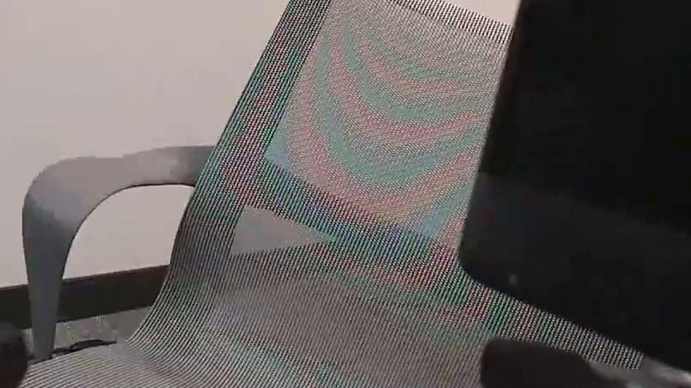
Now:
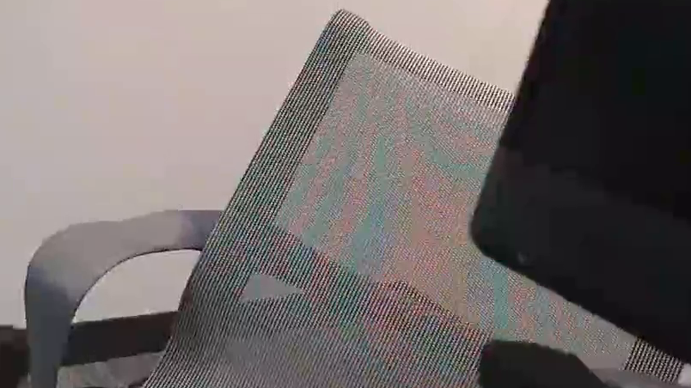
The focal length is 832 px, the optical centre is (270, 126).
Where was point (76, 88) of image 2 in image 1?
[63, 43]
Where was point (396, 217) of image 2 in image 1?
[385, 147]
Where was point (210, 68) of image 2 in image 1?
[197, 20]
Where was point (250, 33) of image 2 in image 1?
out of view
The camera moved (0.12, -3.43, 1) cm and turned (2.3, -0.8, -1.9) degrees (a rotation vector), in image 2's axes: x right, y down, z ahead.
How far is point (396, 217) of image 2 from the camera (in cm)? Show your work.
Same point in image 1: (385, 147)
Lens distortion: small
Corrected for the turn = (385, 147) rotated by (-2.3, 0.8, 1.9) degrees = (396, 185)
Parallax in y = 185 - 217 = -32 px
Pixels from centre = 185 - 126 = 59 px
Depth = (focal length * move down - pixels from centre * move ahead) / parallax = (832 * (-3.43) - 59 * 1) / (-32) = (-2853.76 - 59) / (-32) = -2912.76 / (-32) = 91.0 cm
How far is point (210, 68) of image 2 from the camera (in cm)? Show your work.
Same point in image 1: (197, 20)
Lens distortion: small
Corrected for the turn = (197, 20) rotated by (-2.3, 0.8, 1.9) degrees = (212, 52)
Parallax in y = 52 - 68 = -16 px
Pixels from centre = 52 - 126 = -74 px
Depth = (focal length * move down - pixels from centre * move ahead) / parallax = (832 * (-3.43) - (-74) * 1) / (-16) = (-2853.76 - (-74)) / (-16) = -2779.76 / (-16) = 173.7 cm
